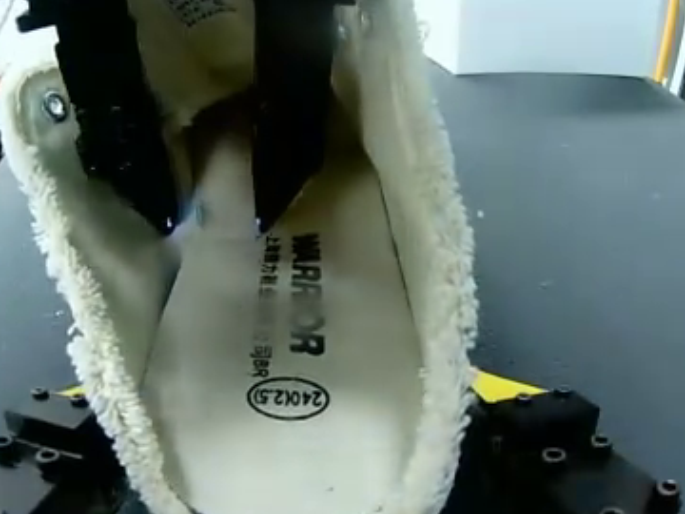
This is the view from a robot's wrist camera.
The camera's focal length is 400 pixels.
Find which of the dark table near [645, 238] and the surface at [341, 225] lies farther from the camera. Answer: Measured from the camera, the farther of the dark table near [645, 238] and the surface at [341, 225] is the dark table near [645, 238].
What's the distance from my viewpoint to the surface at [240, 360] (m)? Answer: The surface at [240, 360] appears at a camera distance of 0.09 m.
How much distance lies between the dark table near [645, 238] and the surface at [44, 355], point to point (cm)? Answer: The 3D distance between the dark table near [645, 238] and the surface at [44, 355] comes to 28 cm.
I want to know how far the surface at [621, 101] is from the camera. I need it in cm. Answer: The z-distance from the camera to the surface at [621, 101] is 28 cm.
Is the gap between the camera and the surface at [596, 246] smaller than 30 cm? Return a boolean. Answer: true
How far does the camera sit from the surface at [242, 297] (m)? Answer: The depth of the surface at [242, 297] is 0.11 m.
